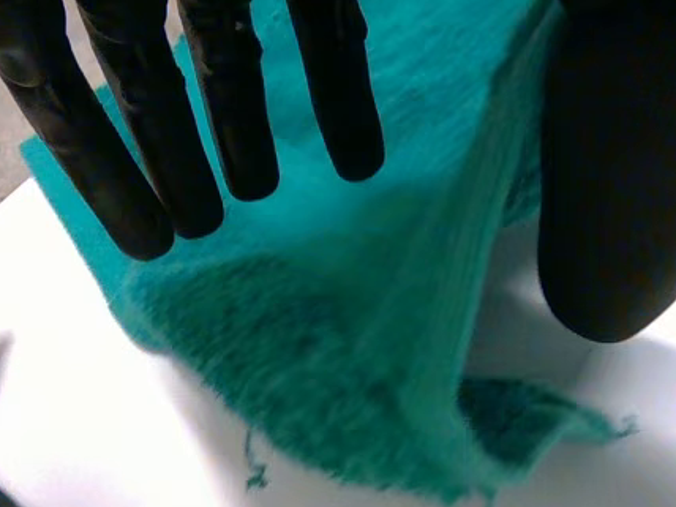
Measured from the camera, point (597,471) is 115 mm away.
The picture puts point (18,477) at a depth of 195 mm.
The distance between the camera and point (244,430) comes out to 165 mm.
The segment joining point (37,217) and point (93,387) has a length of 259 mm.
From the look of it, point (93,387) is 218 mm from the camera.
